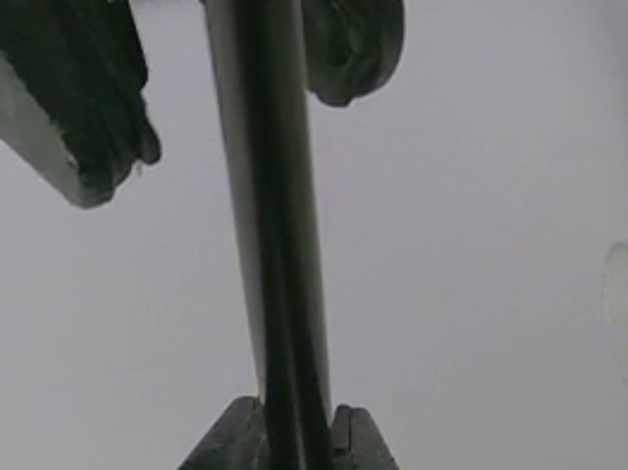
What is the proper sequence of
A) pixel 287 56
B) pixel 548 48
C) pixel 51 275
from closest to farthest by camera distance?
pixel 287 56, pixel 51 275, pixel 548 48

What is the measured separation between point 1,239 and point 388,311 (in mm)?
254

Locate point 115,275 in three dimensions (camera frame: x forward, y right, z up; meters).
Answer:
(0.597, -0.125, -0.026)

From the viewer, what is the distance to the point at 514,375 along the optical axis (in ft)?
1.833

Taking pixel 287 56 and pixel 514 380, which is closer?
pixel 287 56

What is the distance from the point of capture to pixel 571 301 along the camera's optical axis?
1.879ft

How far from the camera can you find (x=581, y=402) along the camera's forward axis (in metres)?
0.549

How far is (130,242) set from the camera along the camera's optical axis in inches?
23.75

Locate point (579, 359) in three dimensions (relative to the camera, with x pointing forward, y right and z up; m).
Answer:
(0.559, 0.161, -0.075)

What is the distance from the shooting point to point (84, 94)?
0.277 feet

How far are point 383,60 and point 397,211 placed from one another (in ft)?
1.677

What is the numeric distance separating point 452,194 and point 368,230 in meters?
0.059

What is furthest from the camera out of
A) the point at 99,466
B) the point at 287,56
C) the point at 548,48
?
the point at 548,48

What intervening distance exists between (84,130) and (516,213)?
1.752 ft

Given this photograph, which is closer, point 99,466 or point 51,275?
point 99,466

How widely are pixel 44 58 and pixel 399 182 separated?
533 millimetres

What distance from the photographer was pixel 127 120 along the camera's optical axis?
86 millimetres

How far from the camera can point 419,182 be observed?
0.610 meters

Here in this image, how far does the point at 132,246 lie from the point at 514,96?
269mm

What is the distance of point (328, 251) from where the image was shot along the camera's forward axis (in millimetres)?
598

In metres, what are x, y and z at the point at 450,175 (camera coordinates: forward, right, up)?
(0.610, 0.089, 0.038)

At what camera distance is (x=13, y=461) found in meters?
0.558

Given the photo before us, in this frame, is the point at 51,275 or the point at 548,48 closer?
the point at 51,275
